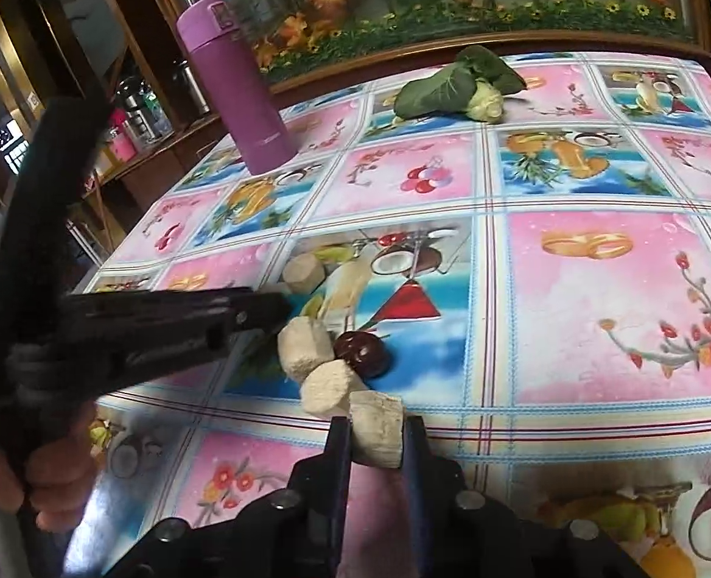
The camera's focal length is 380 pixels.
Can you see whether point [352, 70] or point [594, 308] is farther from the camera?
point [352, 70]

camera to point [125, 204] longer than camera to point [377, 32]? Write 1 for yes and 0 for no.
1

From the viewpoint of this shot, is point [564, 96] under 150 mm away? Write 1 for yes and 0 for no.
0

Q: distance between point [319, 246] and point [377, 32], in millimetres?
1192 mm

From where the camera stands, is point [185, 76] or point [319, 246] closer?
point [319, 246]

